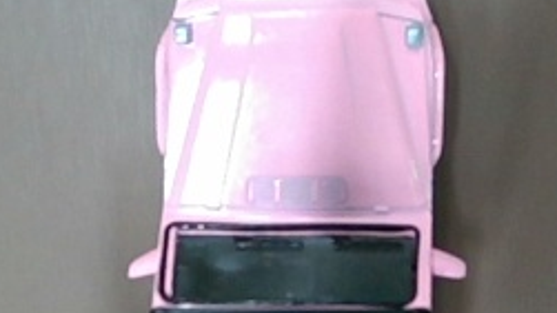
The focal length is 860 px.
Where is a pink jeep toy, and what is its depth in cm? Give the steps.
Pixel: (300, 72)
Endpoints: (157, 135), (439, 138)
Apparent span = sqrt((439 - 157)^2 + (138 - 135)^2) = 282 px
Real span ≈ 4.9 cm
Depth = focal length * real span / apparent span = 860 * 4.9 / 282 = 14.9 cm
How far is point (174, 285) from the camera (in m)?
0.13
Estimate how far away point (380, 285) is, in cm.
13.4
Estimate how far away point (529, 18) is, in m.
0.17
